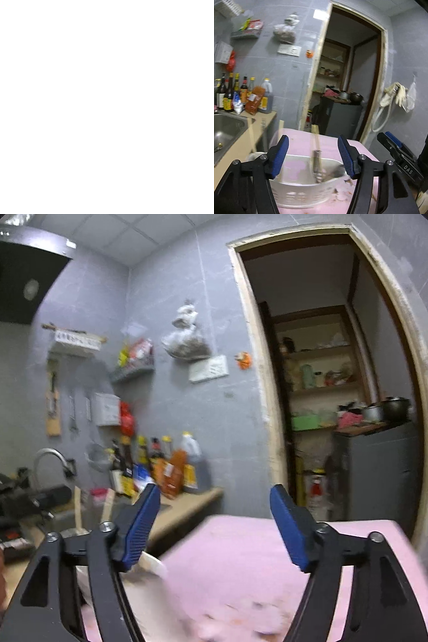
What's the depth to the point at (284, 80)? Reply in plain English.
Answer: From the lens, the point at (284, 80) is about 71.6 cm away.
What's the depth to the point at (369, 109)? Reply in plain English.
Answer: From the lens, the point at (369, 109) is about 104.0 cm away.
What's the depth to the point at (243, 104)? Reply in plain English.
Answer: From the lens, the point at (243, 104) is about 60.6 cm away.
